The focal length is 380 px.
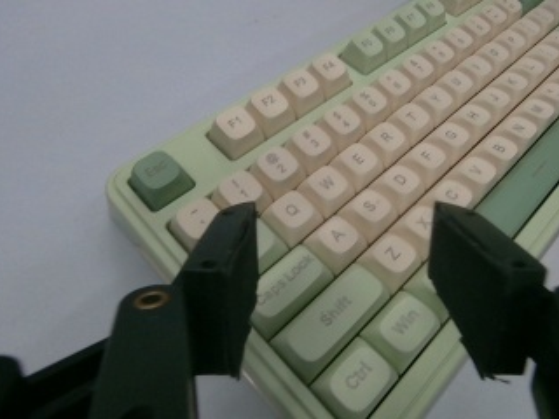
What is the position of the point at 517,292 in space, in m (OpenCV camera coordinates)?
(0.042, 0.014, 0.063)

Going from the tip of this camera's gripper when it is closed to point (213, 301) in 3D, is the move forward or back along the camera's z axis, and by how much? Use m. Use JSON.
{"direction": "back", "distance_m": 0.041}

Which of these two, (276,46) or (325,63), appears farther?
(276,46)

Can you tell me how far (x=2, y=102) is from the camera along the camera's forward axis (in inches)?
9.02

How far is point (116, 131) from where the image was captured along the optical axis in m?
0.214

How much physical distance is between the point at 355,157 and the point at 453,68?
0.292 ft

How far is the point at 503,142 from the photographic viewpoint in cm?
16.4

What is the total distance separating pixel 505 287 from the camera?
0.208 ft

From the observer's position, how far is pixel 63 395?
66mm

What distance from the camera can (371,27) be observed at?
0.658 feet

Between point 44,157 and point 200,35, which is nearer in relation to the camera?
point 44,157

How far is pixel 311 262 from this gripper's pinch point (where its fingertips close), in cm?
2.3

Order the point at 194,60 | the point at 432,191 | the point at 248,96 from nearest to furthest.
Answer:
the point at 432,191, the point at 248,96, the point at 194,60

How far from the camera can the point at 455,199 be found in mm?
147

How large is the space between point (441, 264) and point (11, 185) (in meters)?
0.202

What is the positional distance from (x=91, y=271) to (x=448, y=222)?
146 mm

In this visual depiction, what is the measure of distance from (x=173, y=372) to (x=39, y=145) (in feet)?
0.653

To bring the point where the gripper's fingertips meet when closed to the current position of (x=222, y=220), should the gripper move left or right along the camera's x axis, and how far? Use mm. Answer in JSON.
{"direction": "left", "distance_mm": 30}

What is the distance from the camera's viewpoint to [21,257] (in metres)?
0.171

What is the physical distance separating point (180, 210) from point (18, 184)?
10.9 cm

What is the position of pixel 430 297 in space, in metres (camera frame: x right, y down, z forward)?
(0.052, 0.030, 0.127)

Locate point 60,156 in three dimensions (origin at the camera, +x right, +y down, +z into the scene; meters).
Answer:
(-0.114, -0.028, 0.204)

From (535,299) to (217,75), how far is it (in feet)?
0.717

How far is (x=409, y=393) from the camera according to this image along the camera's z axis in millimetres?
114

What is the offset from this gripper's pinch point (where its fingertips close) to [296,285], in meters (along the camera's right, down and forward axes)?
(-0.011, 0.018, 0.016)

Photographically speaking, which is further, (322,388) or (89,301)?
(89,301)

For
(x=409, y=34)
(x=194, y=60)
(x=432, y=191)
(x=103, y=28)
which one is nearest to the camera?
(x=432, y=191)
